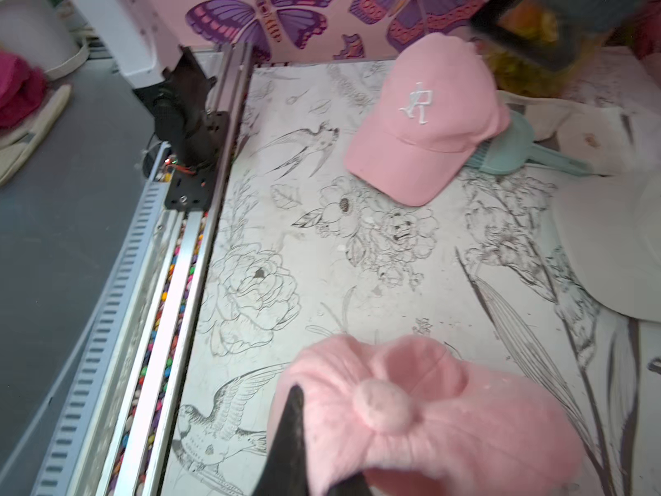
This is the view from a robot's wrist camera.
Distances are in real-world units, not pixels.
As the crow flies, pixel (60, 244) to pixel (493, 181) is twenty-six inches.
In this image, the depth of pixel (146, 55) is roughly eleven inches.
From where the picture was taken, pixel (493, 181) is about seventeen inches away.
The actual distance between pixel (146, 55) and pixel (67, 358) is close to fourteen inches.
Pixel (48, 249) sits fifteen inches from the camera.
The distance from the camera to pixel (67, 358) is thirteen inches.
